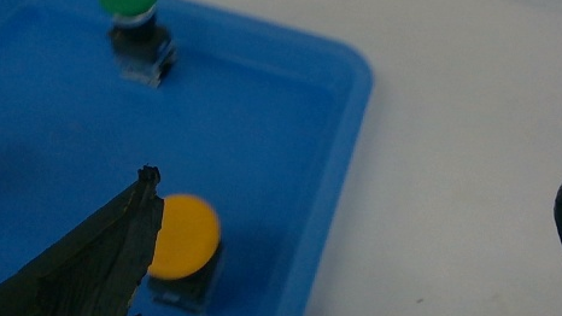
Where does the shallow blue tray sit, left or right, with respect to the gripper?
Left.
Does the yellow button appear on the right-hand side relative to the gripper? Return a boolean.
False
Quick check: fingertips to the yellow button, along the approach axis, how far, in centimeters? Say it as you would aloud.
Eight centimetres.
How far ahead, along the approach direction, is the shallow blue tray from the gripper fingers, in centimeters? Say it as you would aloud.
Twenty-one centimetres.
